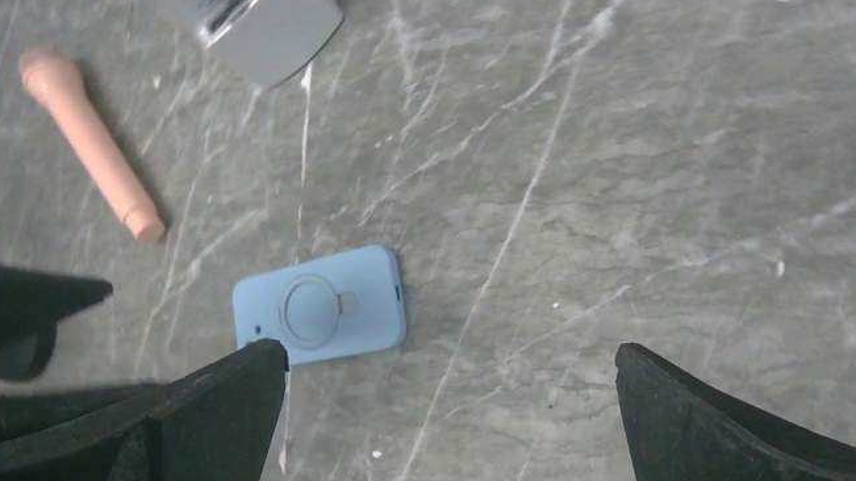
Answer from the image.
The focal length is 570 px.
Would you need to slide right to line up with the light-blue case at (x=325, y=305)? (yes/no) No.
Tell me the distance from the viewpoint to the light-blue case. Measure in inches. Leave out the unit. 17
